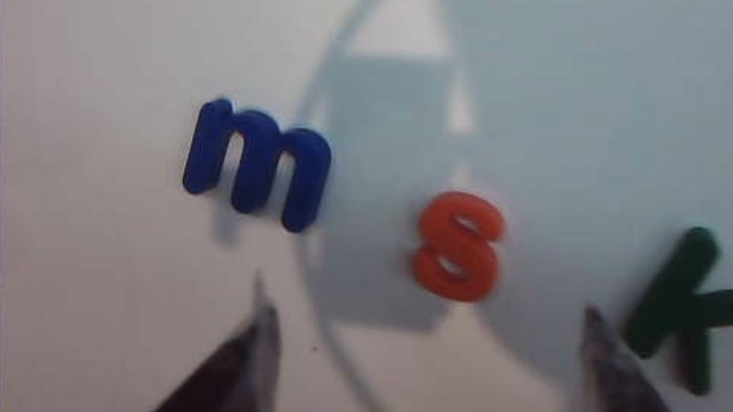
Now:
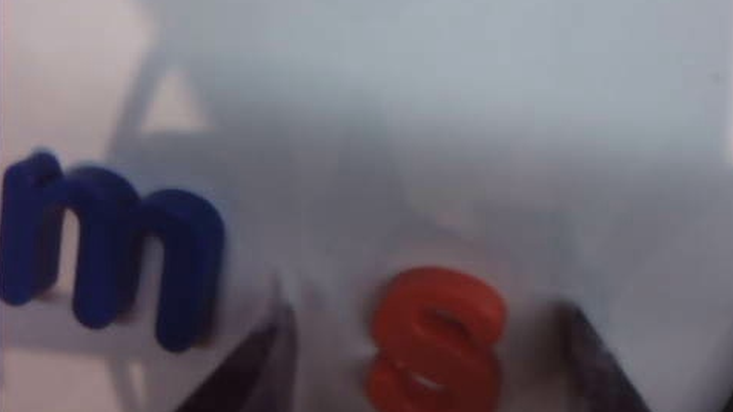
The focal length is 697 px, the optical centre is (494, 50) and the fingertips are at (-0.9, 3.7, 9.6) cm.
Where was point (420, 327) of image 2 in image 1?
[450, 228]
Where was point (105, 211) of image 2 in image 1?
[259, 137]
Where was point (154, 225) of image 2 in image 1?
[290, 148]
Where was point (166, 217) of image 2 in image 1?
[298, 144]
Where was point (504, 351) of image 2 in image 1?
[501, 248]
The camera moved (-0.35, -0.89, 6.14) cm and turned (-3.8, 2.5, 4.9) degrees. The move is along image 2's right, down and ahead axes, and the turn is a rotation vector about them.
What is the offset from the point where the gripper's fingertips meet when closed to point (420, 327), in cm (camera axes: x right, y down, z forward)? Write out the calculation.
Same point in image 1: (450, 228)
Lens distortion: small
With the camera's turn undone = (450, 228) rotated by (3.8, -2.5, -4.9) degrees = (434, 184)
Parallax in y = 184 − 327 = -143 px
Pixels from centre = 184 − 50 = 134 px
Depth = (focal length × move down − pixels from centre × move ahead) / parallax = (697 × (-0.89) − 134 × 6.14) / (-143) = (-620.33 − 822.76) / (-143) = -1443.09 / (-143) = 10.1 cm
Right of the camera = (x − centre x) × depth / focal length = (420 − 494) × 10.1 / 697 = -1.1 cm
Down from the camera = (y − centre y) × depth / focal length = (327 − 50) × 10.1 / 697 = 4.0 cm
From the fingertips = (right, down, depth) − fingertips = (-1.1, 4.0, 10.1) − (-0.9, 3.7, 9.6) = (-0.2, 0.3, 0.5) cm
Would closing now pinch that exact spot? yes
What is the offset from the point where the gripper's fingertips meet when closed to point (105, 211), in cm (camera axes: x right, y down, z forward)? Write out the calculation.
Same point in image 1: (259, 137)
Lens distortion: small
With the camera's turn undone = (259, 137) rotated by (3.8, -2.5, -4.9) degrees = (233, 113)
Parallax in x = 233 − 105 = 128 px
Pixels from centre = 233 − 494 = -261 px
Depth = (focal length × move right − pixels from centre × move ahead) / parallax = (697 × (-0.35) − (-261) × 6.14) / 128 = (-243.95 − (-1602.54)) / 128 = 1358.59 / 128 = 10.6 cm
Right of the camera = (x − centre x) × depth / focal length = (105 − 494) × 10.6 / 697 = -5.9 cm
Down from the camera = (y − centre y) × depth / focal length = (211 − 50) × 10.6 / 697 = 2.4 cm
From the fingertips = (right, down, depth) − fingertips = (-5.9, 2.4, 10.6) − (-0.9, 3.7, 9.6) = (-5.0, -1.3, 1.0) cm
Would closing now pinch that exact spot? no
